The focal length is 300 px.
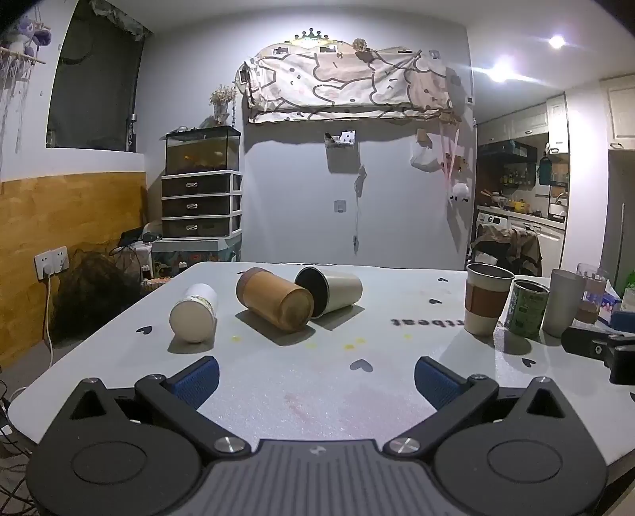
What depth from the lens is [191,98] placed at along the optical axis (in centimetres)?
116.2

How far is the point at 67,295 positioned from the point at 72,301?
31 millimetres

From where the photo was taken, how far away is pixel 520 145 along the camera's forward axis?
2254 mm

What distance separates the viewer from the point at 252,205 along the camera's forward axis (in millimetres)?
1343

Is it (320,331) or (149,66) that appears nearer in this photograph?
(320,331)

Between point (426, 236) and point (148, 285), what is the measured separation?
1.238 meters

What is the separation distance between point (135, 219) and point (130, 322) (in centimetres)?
107.8

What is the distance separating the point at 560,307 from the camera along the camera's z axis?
38.8 centimetres

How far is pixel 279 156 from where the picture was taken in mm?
1262

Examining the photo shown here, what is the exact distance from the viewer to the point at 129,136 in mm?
1174

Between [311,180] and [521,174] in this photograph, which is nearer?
[311,180]

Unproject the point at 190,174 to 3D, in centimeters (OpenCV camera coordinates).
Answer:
(-52.2, -47.6, 108.7)

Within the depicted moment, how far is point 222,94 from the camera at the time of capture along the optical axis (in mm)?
1065

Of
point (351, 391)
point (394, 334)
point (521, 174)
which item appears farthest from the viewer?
point (521, 174)

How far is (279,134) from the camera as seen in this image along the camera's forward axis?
1.224 meters

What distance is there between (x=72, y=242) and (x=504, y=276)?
1.309m

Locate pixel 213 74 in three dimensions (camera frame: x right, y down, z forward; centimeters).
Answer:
(-51.0, -106.9, 111.6)

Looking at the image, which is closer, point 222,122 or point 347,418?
point 347,418

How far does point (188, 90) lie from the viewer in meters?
1.146

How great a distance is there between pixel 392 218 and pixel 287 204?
1.615 ft

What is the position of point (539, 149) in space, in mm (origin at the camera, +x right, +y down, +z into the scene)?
(2336, -1466, 2185)

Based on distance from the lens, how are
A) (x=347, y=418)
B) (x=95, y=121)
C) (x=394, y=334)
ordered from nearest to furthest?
(x=347, y=418) → (x=394, y=334) → (x=95, y=121)

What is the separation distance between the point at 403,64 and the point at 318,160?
0.650 m
